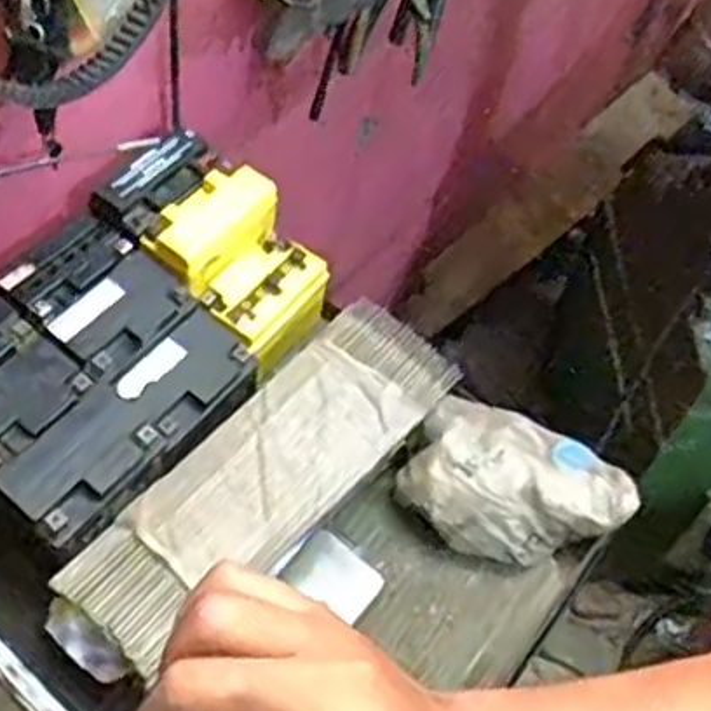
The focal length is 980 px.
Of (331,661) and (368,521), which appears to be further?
(368,521)

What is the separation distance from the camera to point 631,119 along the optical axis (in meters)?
1.602

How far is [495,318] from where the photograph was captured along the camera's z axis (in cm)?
177.2

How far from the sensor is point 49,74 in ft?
2.017

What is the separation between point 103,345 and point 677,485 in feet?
2.968

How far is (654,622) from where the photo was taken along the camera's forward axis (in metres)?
1.535

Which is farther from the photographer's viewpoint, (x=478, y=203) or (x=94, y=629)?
(x=478, y=203)

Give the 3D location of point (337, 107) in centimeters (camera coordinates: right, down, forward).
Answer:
(-2.8, -37.9, 146.8)

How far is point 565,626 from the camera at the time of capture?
1518 millimetres

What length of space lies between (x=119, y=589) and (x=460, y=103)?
1121 mm

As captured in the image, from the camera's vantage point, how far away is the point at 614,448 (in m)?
1.402

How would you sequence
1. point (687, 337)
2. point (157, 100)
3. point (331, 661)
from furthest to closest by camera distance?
point (687, 337) → point (157, 100) → point (331, 661)

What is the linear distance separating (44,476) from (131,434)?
6.9cm

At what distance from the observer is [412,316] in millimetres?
1805

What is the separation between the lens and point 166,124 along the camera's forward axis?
33.54 inches

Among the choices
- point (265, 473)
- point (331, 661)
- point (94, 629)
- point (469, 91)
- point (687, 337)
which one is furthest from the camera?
point (469, 91)

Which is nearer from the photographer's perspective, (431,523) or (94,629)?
(94,629)

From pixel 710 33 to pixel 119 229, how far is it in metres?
1.440

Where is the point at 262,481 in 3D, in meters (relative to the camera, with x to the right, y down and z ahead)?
(-0.070, 0.092, 0.743)

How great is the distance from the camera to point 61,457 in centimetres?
70.9

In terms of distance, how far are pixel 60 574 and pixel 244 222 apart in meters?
0.321

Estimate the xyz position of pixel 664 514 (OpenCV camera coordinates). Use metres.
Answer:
(0.436, 0.221, 1.476)

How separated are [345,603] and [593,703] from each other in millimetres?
391
